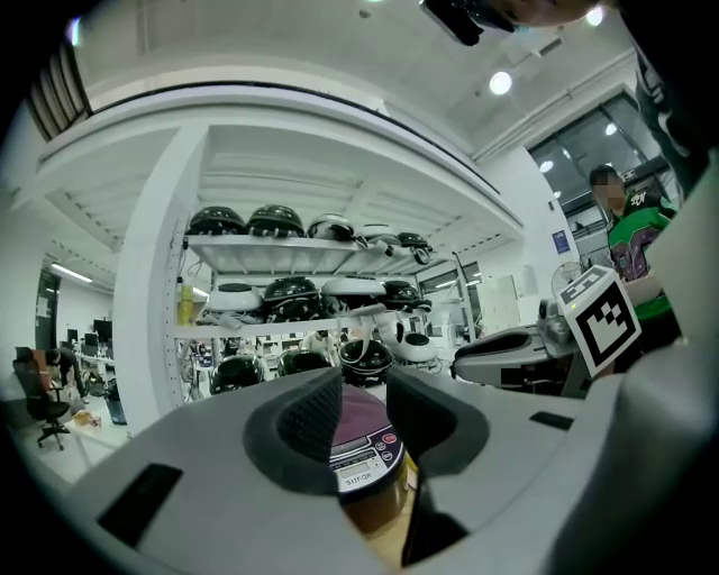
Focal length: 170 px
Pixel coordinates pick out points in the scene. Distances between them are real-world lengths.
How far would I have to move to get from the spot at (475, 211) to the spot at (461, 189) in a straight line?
58 cm

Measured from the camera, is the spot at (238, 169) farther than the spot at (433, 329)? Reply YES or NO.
NO

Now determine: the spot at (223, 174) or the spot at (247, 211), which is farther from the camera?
the spot at (247, 211)

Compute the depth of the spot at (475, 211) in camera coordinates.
200 cm

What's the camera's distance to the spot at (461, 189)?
164 cm

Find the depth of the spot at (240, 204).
167 cm

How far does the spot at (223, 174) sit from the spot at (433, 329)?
606 cm

